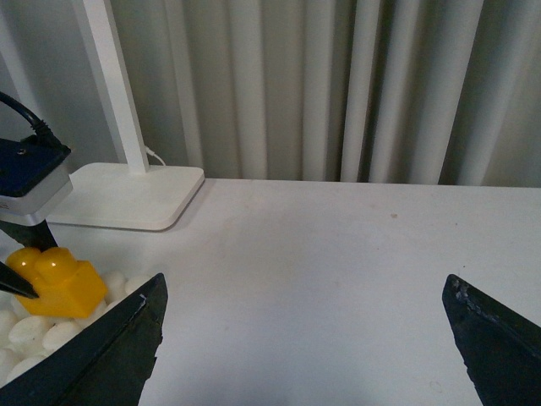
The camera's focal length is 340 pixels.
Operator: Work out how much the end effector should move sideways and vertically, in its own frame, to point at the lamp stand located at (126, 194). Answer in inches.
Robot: 8.2 to the left; 5.8 down
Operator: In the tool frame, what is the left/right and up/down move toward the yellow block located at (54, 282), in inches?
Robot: 6.6 to the left; 4.0 down
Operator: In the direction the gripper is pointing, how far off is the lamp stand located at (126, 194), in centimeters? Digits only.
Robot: 33.5
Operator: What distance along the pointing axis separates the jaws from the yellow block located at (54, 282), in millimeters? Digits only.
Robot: 108
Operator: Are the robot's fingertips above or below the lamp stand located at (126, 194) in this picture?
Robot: below
